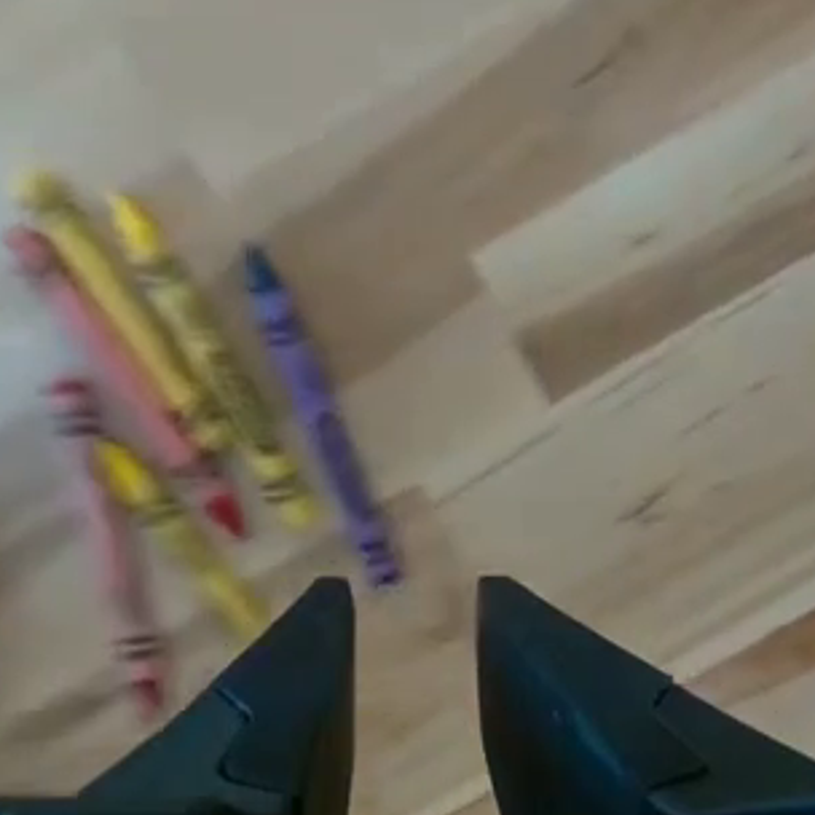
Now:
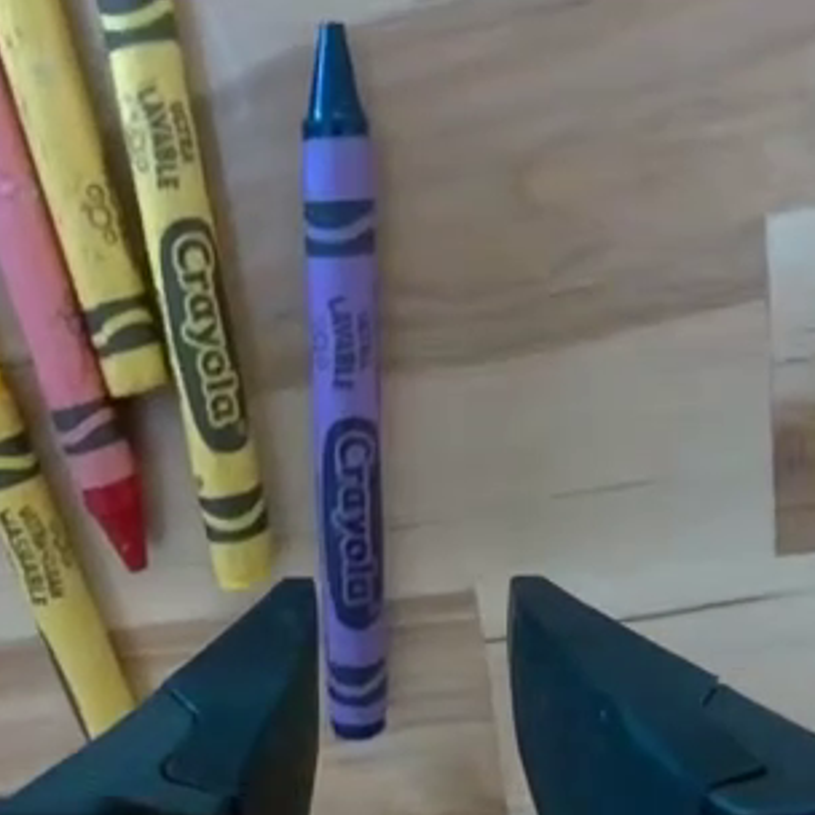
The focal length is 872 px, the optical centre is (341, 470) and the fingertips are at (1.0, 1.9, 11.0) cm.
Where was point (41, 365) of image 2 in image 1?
[163, 449]
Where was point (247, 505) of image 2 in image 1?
[291, 481]
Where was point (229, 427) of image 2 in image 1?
[268, 443]
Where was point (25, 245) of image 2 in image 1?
[138, 393]
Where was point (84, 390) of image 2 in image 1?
[186, 453]
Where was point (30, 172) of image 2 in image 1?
[130, 359]
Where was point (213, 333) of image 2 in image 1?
[247, 401]
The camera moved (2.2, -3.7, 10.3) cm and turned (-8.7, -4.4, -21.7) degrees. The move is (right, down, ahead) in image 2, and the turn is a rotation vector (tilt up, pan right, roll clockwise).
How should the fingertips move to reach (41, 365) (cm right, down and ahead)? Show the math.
Same point in image 1: (163, 449)
Lens distortion: small
Corrected for the turn = (163, 449) rotated by (8.7, 4.4, 21.7) degrees = (273, 266)
Disparity in x = 273 - 41 = 232 px
Pixels from centre = 273 - 341 = -68 px
Depth = (focal length · move right - pixels from centre · move ahead) / disparity = (872 · 2.2 - (-68) · 10.3) / 232 = (1918.4 - (-700.4)) / 232 = 2618.8 / 232 = 11.3 cm
Right of the camera = (x - centre x) · depth / focal length = (41 - 341) · 11.3 / 872 = -3.9 cm
Down from the camera = (y - centre y) · depth / focal length = (365 - 470) · 11.3 / 872 = -1.4 cm
Offset = (right, down, depth) - fingertips = (-3.9, -1.4, 11.3) - (1.0, 1.9, 11.0) = (-4.9, -3.3, 0.3) cm
Is that point where the fingertips would close? no
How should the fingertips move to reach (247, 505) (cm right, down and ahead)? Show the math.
Same point in image 1: (291, 481)
Lens distortion: small
Corrected for the turn = (291, 481) rotated by (8.7, 4.4, 21.7) degrees = (381, 344)
Disparity in y = 344 - 505 = -161 px
Pixels from centre = 344 - 470 = -126 px
Depth = (focal length · move down - pixels from centre · move ahead) / disparity = (872 · (-3.7) - (-126) · 10.3) / (-161) = (-3226.4 - (-1297.8)) / (-161) = -1928.6 / (-161) = 12.0 cm
Right of the camera = (x - centre x) · depth / focal length = (247 - 341) · 12.0 / 872 = -1.3 cm
Down from the camera = (y - centre y) · depth / focal length = (505 - 470) · 12.0 / 872 = 0.5 cm
Offset = (right, down, depth) - fingertips = (-1.3, 0.5, 12.0) - (1.0, 1.9, 11.0) = (-2.3, -1.4, 1.0) cm
Is that point where the fingertips would close? maybe
